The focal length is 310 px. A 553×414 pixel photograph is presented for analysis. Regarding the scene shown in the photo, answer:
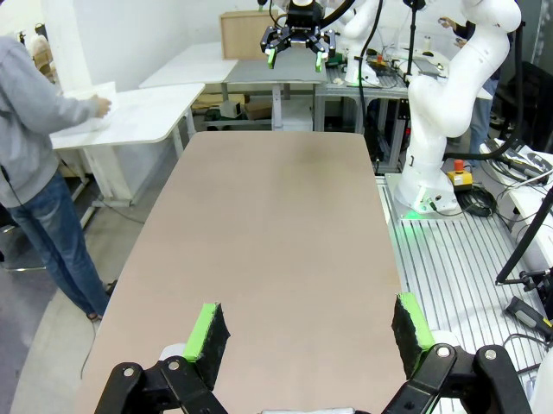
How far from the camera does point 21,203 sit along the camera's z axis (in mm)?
852

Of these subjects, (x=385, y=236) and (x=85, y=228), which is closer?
(x=385, y=236)

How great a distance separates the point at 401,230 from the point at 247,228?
0.476 metres

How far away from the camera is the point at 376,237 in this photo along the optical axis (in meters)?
0.697

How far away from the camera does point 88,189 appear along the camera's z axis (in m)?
2.411

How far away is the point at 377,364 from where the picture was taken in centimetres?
47.8

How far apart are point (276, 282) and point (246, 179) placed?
14.00 inches

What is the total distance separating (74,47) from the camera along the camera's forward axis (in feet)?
4.745

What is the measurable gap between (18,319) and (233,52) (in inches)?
97.32

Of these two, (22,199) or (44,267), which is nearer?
(22,199)

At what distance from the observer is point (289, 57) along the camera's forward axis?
2.175 metres

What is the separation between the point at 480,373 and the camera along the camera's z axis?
0.238 feet

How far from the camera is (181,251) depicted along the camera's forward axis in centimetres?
68.5

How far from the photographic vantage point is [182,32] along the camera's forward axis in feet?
9.818

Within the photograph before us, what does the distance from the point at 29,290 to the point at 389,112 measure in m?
3.059

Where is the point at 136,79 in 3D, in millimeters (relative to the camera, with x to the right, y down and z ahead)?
(-1135, -1068, 2185)

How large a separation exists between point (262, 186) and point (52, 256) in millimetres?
1080

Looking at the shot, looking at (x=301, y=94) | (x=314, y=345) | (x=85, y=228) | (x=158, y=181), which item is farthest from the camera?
(x=301, y=94)

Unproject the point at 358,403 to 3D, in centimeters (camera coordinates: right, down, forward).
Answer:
(12.9, 30.9, 42.9)

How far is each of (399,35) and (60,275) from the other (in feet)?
11.109

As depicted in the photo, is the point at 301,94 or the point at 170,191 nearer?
the point at 170,191

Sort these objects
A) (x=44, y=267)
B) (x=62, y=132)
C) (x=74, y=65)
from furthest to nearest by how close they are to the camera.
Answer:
1. (x=44, y=267)
2. (x=74, y=65)
3. (x=62, y=132)

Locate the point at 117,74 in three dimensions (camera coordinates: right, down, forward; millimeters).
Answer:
(-1164, -998, 1903)
